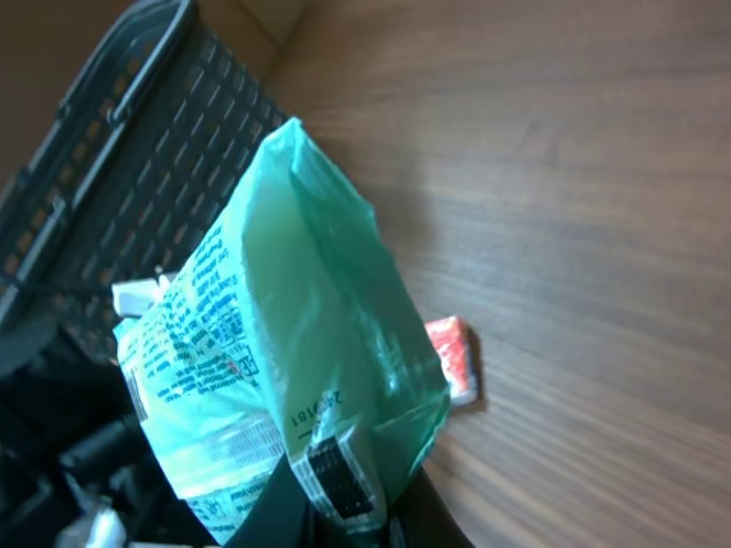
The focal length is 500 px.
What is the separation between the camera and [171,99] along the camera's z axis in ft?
1.618

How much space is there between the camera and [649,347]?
1.186 ft

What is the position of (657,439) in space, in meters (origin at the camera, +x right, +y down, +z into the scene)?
(0.196, 0.111, 0.335)

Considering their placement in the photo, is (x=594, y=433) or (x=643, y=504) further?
(x=594, y=433)

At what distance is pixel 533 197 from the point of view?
0.475 metres

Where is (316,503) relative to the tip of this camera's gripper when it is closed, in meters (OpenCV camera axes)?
(-0.005, -0.001, -0.024)

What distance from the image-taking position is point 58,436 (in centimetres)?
32.8

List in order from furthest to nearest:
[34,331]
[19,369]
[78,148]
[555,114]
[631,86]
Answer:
[78,148], [555,114], [631,86], [34,331], [19,369]

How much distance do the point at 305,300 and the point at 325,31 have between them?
3.108 ft

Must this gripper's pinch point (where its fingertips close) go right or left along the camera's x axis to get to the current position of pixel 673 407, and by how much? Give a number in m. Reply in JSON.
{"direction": "right", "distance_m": 0.211}

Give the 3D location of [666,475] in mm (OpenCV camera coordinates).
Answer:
(195, 131, 323)

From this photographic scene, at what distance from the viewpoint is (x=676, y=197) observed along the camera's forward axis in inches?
15.55

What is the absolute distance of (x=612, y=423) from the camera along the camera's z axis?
35.4 centimetres

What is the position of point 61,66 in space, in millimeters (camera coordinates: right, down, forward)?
(-471, -322, 746)

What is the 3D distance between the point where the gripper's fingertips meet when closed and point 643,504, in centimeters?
31.6

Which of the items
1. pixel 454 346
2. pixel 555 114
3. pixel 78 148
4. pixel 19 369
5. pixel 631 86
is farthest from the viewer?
pixel 78 148

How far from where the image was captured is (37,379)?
0.309 m

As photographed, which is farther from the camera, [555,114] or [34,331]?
[555,114]

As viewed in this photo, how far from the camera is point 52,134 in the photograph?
61.7 cm

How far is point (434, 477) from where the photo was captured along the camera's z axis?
1.366 ft

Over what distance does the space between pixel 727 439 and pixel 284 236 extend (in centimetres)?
35.1

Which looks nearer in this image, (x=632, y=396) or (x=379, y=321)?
(x=379, y=321)

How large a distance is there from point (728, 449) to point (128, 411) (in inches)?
15.85

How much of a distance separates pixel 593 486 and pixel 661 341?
114mm

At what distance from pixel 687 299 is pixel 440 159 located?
30.1 centimetres

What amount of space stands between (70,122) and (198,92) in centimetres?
24.4

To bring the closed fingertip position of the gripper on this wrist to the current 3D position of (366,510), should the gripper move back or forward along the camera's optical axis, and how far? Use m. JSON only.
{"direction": "back", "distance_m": 0.023}
